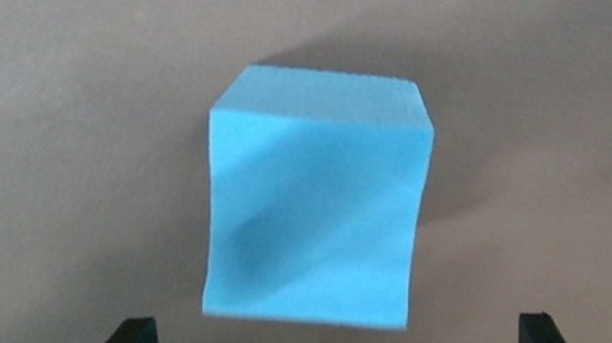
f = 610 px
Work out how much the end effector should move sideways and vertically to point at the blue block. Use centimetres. left 0.4; up 4.8
